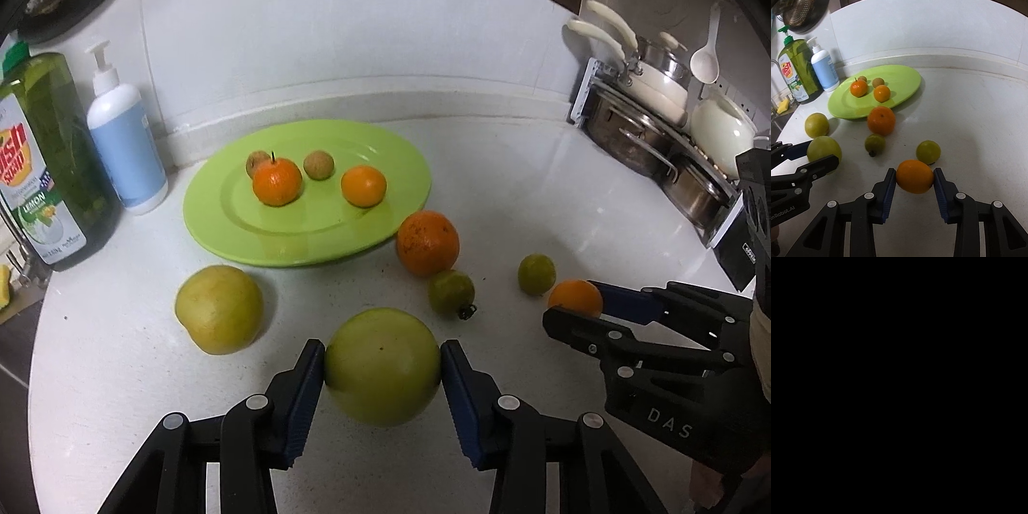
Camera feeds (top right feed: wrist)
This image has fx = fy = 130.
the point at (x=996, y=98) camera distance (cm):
21.7
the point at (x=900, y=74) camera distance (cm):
30.4
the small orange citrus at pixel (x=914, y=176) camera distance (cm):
10.0
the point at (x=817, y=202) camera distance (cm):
13.6
